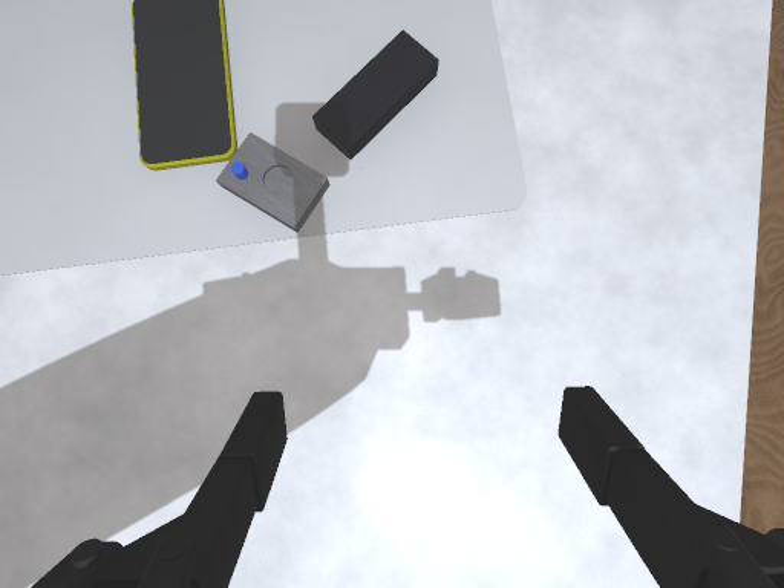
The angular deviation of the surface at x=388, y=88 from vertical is 90 degrees.
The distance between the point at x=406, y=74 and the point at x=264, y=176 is 0.125 meters.
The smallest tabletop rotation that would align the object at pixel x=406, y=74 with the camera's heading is 45 degrees.
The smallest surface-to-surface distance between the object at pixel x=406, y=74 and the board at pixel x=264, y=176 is 0.024 meters.
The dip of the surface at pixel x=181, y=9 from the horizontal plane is 0 degrees.
